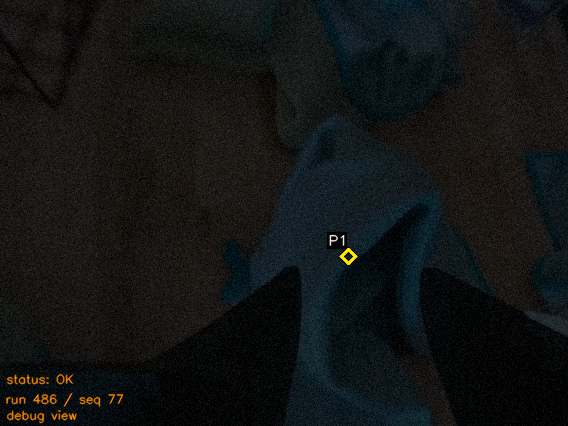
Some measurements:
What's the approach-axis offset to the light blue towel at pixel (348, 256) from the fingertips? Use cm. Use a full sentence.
Measured along the approach axis, the fingertips are short of the light blue towel at pixel (348, 256) by 5.3 cm.
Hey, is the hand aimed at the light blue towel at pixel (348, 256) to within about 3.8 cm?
Yes.
